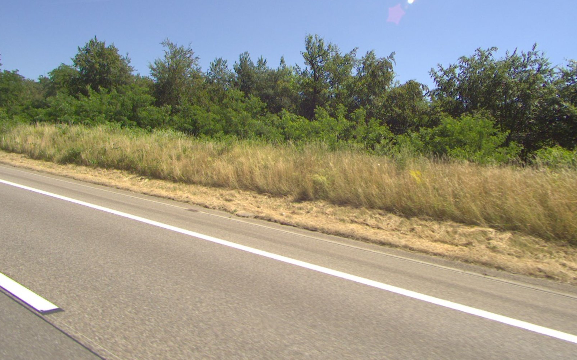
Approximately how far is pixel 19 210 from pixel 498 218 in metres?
12.2

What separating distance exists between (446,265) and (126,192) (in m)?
12.8

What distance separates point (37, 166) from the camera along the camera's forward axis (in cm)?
2212

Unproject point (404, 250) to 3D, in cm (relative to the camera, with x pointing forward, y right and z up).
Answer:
(903, 299, -175)

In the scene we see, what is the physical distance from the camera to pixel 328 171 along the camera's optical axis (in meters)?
14.0

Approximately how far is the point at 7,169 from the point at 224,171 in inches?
512

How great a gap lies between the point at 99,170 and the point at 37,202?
11.2m

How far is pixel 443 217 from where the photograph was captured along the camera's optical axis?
10.8 metres

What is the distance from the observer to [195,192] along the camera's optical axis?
15115 mm

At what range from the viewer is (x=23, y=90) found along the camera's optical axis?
7940 centimetres

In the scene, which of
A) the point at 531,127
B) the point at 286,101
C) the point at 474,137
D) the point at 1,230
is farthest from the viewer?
the point at 286,101

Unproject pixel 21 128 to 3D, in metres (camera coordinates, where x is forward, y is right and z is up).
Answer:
(30.49, -22.18, 4.12)

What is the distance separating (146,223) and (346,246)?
16.1 feet

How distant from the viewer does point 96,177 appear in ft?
61.6

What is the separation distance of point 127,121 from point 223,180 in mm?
29581

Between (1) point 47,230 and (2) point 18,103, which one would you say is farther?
(2) point 18,103

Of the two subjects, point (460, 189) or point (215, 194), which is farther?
point (215, 194)

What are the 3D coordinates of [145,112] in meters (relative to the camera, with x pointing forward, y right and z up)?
(42.75, -16.92, 7.66)

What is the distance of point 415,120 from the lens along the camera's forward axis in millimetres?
35190

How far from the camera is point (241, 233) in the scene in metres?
8.94

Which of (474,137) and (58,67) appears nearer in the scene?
(474,137)

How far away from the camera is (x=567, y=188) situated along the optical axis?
10.3m

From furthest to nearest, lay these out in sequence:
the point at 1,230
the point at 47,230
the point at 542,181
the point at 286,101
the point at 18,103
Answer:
the point at 18,103 > the point at 286,101 > the point at 542,181 > the point at 47,230 > the point at 1,230
